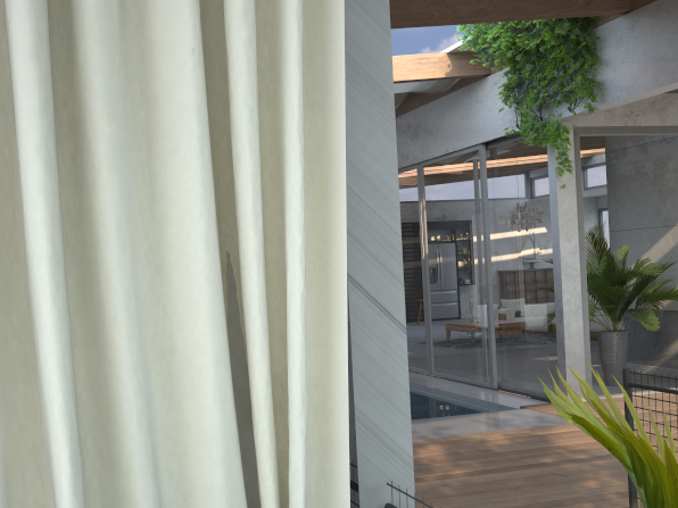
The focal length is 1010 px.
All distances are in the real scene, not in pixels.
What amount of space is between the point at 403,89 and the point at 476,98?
3.24 ft

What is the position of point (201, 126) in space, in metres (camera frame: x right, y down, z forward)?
(-0.28, -0.26, 2.04)

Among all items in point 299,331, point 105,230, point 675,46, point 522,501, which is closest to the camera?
point 105,230

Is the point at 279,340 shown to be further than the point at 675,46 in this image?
No

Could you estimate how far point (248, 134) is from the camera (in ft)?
6.80

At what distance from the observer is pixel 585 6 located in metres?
8.31

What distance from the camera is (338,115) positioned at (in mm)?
2162

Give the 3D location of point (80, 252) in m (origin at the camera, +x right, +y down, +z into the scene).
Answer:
(-0.52, 0.00, 2.04)

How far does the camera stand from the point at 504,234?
432 inches

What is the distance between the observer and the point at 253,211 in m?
2.08

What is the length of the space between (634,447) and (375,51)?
4.60 ft

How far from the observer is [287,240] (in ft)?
6.94

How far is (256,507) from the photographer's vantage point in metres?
2.23

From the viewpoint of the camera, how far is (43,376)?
1867 millimetres

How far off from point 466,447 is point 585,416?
258 inches

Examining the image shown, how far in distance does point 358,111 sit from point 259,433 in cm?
77

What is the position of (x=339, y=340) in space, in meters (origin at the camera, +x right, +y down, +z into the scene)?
(0.00, 0.19, 2.17)

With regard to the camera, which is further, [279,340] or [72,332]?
[279,340]

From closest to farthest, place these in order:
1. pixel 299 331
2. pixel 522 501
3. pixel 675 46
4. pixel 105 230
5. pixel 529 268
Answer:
pixel 105 230, pixel 299 331, pixel 522 501, pixel 675 46, pixel 529 268

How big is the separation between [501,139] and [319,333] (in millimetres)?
8981

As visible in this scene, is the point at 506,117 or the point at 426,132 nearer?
the point at 506,117

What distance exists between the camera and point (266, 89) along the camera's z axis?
2.20 metres

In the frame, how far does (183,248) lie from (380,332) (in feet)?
1.75
